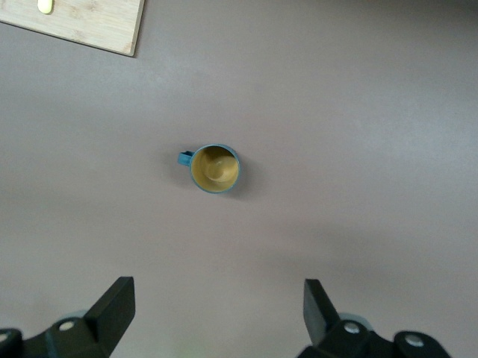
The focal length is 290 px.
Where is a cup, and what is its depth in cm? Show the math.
Location: (214, 167)
Edges: (204, 146), (217, 192)
Apparent span = sqrt((217 - 204)^2 + (192 - 146)^2) = 48 px
Actual span ≈ 9.0 cm
Depth = focal length * actual span / apparent span = 290 * 9.0 / 48 = 54.4 cm
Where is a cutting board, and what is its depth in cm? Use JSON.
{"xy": [101, 24], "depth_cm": 52.5}
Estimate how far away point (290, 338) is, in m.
0.626
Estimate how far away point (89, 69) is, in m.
0.546
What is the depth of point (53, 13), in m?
0.523
